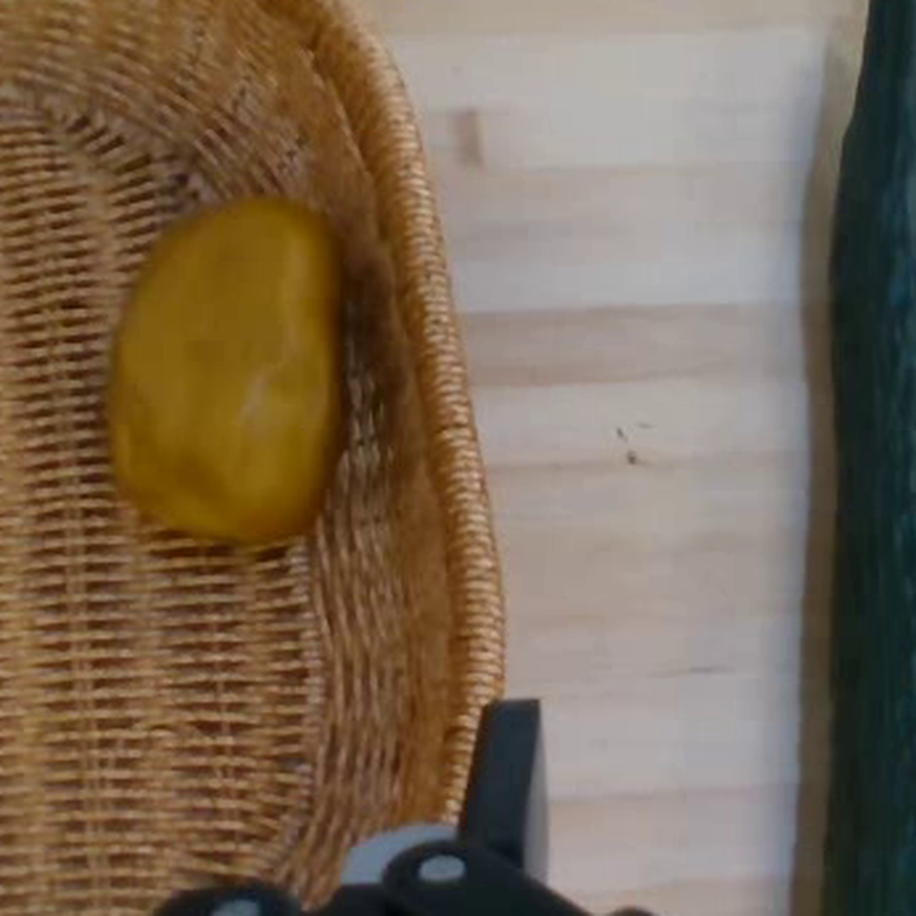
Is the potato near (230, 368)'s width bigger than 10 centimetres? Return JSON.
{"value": false}
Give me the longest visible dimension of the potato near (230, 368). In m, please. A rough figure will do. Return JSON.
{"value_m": 0.09}
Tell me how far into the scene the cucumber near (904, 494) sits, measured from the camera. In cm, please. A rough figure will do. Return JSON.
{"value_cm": 43}
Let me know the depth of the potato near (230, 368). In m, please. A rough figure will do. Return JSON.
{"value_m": 0.39}
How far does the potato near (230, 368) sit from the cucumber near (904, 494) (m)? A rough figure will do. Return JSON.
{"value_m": 0.18}
